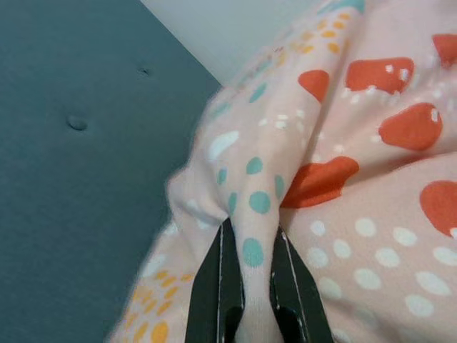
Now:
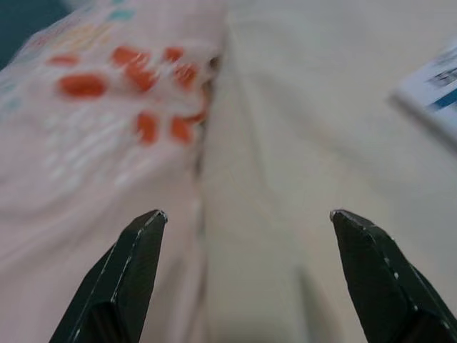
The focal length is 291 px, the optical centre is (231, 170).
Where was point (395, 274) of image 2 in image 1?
on the gripper
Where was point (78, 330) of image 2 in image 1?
on the gripper
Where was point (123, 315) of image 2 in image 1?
on the gripper
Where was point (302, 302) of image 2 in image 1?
out of view
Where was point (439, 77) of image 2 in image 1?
out of view
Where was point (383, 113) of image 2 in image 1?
out of view
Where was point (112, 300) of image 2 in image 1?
on the gripper
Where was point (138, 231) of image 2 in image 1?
on the gripper
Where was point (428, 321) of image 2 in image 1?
on the gripper
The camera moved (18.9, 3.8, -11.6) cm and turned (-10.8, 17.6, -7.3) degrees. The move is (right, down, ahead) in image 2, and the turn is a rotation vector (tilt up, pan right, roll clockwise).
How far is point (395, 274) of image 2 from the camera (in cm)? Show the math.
Match in image 1: it moves with the camera, so can't triangulate
Estimated depth ~ 7.3 cm
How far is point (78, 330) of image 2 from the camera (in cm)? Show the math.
Match in image 1: it moves with the camera, so can't triangulate
Estimated depth ~ 6.2 cm
